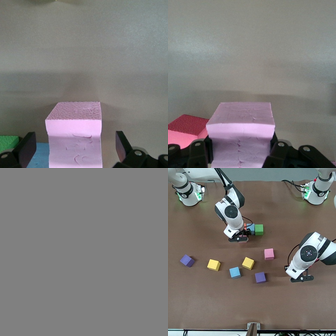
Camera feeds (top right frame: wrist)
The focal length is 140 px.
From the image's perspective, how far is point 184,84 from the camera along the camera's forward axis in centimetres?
25.8

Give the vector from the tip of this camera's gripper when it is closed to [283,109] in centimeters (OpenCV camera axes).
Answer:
(6.8, -1.8, 8.8)

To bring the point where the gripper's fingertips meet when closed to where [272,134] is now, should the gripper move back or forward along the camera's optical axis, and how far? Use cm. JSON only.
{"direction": "back", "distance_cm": 4.1}

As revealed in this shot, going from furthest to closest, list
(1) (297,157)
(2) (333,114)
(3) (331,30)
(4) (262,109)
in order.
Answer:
(2) (333,114) > (3) (331,30) > (4) (262,109) > (1) (297,157)

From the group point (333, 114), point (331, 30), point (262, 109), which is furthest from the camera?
point (333, 114)

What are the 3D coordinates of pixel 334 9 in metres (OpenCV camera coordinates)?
(0.132, -0.119, 0.217)

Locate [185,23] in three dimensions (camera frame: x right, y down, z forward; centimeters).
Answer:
(-11.8, -10.7, 23.9)

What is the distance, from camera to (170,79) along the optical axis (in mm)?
259

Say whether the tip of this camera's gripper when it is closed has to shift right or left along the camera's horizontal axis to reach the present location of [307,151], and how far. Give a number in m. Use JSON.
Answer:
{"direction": "right", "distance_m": 0.053}

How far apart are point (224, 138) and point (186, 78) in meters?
0.17

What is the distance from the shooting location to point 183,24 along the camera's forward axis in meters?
0.24

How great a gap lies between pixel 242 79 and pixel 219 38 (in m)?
0.08

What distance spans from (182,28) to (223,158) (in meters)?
0.23

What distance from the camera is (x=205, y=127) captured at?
0.24 metres

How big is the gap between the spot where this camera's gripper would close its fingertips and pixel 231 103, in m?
0.04

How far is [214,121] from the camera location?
125mm

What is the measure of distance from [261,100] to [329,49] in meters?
0.14

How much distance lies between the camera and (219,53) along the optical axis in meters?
0.24

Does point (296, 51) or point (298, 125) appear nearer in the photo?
point (296, 51)

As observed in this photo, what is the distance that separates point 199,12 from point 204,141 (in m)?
0.21

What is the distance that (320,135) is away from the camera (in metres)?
0.26

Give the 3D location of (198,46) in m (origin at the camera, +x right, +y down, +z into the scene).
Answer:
(-0.096, -0.068, 0.244)

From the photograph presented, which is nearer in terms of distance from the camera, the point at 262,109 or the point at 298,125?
the point at 262,109

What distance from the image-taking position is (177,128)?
0.717 ft

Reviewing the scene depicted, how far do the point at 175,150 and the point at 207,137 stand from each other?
1.13 inches

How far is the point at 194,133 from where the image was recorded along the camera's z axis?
0.696 feet
